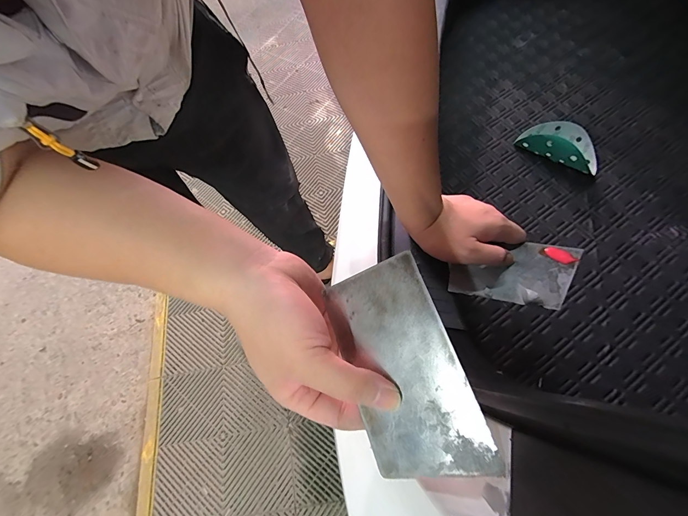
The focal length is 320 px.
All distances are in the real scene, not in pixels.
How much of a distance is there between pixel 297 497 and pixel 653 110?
3.906 feet

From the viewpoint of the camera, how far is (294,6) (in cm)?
175.8

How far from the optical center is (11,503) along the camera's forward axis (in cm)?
94.1

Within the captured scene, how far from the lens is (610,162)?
1.954ft

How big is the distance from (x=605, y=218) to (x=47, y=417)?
1.596m

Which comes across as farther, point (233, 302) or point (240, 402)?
point (240, 402)

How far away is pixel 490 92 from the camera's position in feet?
2.236

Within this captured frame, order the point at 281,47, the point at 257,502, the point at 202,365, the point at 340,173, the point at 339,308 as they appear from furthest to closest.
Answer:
the point at 281,47, the point at 340,173, the point at 202,365, the point at 257,502, the point at 339,308

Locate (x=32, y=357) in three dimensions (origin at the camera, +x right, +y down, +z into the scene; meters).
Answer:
(-1.091, 0.350, 1.116)

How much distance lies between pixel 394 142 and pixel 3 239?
1.045ft

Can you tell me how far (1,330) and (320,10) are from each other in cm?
160.0

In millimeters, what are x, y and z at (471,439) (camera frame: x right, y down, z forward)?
(73, 105, 187)

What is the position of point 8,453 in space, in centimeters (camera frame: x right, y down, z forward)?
(-104.7, 61.2, 99.6)

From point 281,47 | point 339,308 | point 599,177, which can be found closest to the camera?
point 339,308

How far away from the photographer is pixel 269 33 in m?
1.712

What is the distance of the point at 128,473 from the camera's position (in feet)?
3.123

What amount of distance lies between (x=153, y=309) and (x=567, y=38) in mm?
1414

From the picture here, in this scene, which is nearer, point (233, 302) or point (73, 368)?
point (233, 302)

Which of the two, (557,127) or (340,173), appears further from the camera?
(340,173)

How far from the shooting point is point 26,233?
23.8 cm

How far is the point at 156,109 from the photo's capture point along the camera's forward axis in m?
0.394

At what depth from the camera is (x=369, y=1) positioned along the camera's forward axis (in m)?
0.209

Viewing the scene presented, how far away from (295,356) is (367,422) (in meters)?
0.073
